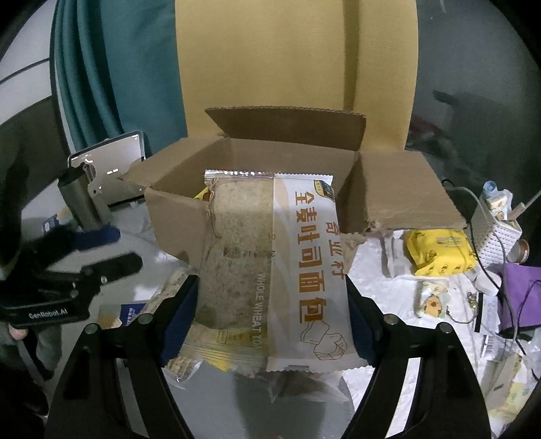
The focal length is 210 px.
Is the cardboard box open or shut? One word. Open
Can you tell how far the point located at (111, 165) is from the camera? Approx. 0.402 metres.
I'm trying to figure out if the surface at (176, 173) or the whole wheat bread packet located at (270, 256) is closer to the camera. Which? The whole wheat bread packet located at (270, 256).
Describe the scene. A gripper with black fingers is over a cluttered table, with a large bag of bread in front of a cardboard box. Various packets and small items lie around on the table. Behind it are a teal curtain, a tan panel and a dark surface.
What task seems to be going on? The gripper seems to be moving a bag of bread into or out of a cardboard box.
